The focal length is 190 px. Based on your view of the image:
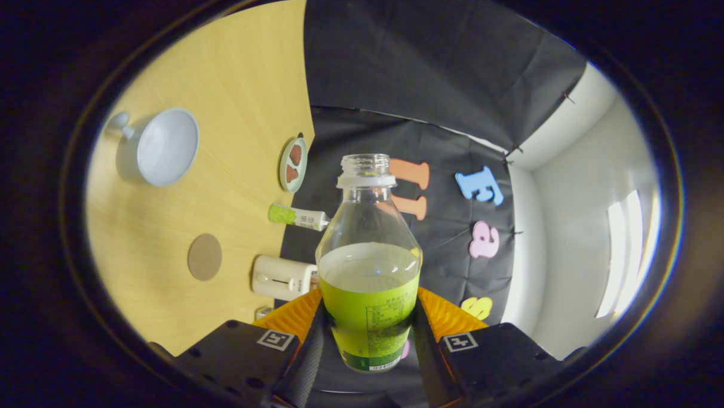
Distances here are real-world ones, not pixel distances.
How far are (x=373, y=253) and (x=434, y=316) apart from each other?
5.9cm

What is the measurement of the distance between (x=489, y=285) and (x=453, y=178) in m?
0.78

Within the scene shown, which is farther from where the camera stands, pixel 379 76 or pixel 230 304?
pixel 379 76

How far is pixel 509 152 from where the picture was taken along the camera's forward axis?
117.7 centimetres

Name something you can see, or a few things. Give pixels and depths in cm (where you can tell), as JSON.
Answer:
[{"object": "tabletop", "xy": [236, 69]}, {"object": "bottle", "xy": [368, 279], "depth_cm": 9.0}]

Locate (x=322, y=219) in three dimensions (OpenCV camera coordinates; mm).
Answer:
(-116, 52, 550)

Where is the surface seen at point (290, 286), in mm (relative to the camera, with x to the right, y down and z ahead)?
(-195, 247, 442)

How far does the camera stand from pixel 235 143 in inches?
12.82

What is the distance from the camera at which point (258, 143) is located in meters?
0.43

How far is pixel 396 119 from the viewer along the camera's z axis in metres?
1.02

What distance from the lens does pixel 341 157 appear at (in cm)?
89.8

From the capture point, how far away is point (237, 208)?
0.39m

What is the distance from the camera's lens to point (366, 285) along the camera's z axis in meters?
0.09

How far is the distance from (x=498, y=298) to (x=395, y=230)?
130.5 cm

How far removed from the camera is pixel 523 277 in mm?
942

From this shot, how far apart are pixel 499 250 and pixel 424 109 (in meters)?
1.08

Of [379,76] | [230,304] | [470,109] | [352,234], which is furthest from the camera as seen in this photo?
[470,109]

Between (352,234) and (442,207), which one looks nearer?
(352,234)
